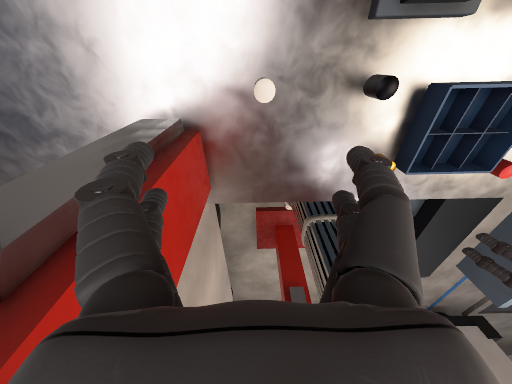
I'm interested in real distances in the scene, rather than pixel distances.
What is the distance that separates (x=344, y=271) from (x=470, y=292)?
4525mm

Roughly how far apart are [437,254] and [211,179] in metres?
1.75

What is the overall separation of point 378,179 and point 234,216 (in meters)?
1.80

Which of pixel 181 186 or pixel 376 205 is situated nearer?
pixel 376 205

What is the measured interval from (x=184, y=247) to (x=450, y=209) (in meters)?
1.50

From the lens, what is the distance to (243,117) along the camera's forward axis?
448mm

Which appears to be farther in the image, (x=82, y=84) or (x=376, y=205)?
(x=82, y=84)

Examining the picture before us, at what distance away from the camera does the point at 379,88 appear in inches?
14.33

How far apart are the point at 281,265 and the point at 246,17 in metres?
1.47

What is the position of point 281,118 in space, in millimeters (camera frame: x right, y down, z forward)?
(63, -182, 450)

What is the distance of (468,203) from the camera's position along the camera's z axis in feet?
3.49

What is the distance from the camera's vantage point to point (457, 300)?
2.94 m

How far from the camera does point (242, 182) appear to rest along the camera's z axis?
55.6 centimetres

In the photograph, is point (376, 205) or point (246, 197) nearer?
point (376, 205)

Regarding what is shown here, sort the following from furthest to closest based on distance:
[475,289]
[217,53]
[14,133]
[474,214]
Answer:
[475,289], [474,214], [14,133], [217,53]

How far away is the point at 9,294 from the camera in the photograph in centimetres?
13.3

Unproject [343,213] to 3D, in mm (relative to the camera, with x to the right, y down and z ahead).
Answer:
(59, 15, 123)

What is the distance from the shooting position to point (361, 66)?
39.0 centimetres

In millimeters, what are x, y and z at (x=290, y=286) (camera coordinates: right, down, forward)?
(253, 692, 1330)

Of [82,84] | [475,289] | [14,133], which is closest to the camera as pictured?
[82,84]

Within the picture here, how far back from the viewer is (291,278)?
1.38 m

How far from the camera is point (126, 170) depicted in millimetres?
86

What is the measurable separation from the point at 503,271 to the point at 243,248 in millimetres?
2006
